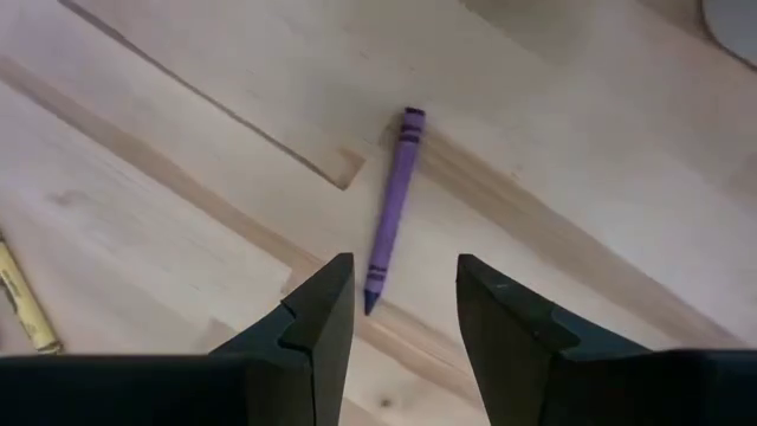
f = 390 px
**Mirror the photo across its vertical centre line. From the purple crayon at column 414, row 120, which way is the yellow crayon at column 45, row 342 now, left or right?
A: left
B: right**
B

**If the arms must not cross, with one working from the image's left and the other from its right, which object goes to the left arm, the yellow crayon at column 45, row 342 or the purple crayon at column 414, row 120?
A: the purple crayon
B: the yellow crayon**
B

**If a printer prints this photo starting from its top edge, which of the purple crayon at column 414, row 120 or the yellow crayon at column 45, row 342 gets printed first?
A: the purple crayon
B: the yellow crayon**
A

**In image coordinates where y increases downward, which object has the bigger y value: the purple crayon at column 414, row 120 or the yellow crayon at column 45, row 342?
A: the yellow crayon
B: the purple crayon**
A

